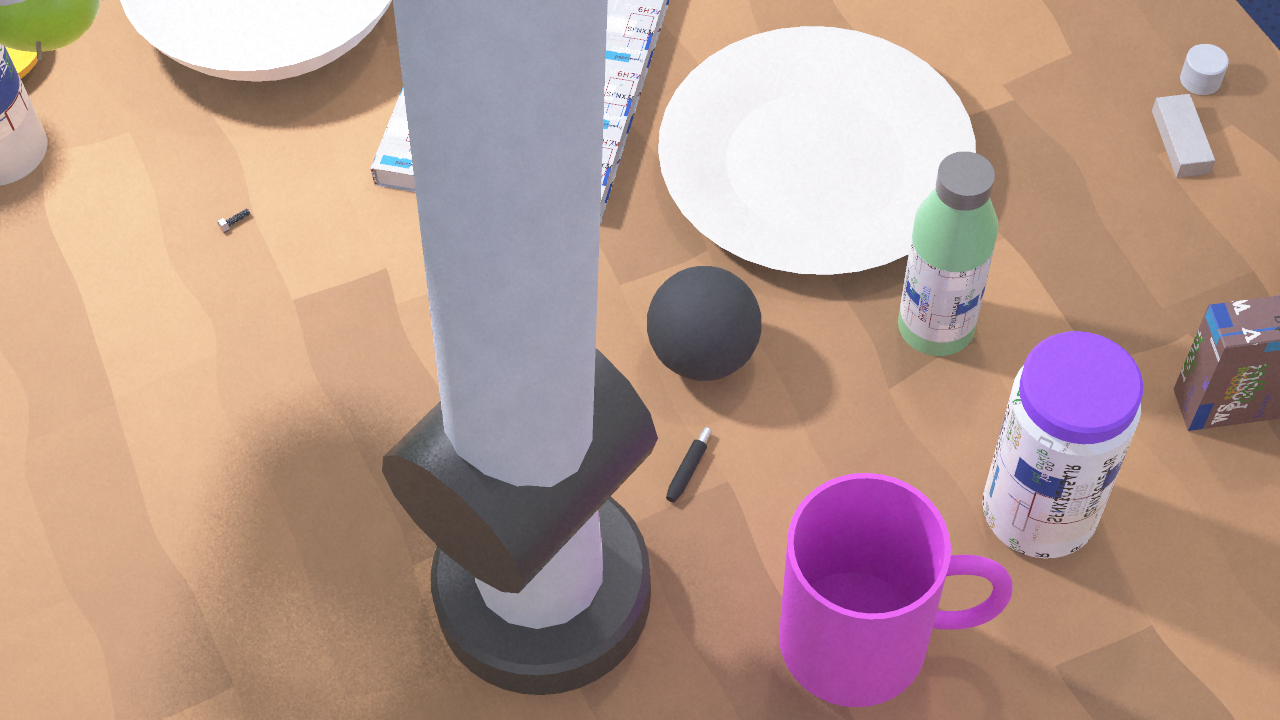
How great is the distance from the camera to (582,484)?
33.52 inches

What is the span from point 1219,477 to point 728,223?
0.324 metres

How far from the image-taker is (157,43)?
46.07 inches

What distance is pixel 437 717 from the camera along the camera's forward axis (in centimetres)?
98.1

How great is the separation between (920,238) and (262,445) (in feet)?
1.298

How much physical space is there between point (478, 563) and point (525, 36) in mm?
375

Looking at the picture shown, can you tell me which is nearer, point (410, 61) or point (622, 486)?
point (410, 61)

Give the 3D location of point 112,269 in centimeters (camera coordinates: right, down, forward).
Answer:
(-32.7, -5.6, 114.4)

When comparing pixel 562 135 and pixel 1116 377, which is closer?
pixel 562 135

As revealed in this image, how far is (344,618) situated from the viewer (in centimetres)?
101.3

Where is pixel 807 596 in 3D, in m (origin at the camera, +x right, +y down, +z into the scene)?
(0.081, 0.115, 0.896)

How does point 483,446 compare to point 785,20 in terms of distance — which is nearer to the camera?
point 483,446

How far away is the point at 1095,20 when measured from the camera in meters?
1.231

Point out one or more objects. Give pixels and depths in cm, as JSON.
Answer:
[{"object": "cylinder", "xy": [1204, 69], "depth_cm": 117.8}, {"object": "plug", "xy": [688, 466], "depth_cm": 104.8}]

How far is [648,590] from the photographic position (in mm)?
986

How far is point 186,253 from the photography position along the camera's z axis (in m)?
1.149

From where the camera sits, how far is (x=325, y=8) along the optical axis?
1250mm

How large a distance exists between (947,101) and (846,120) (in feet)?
0.213
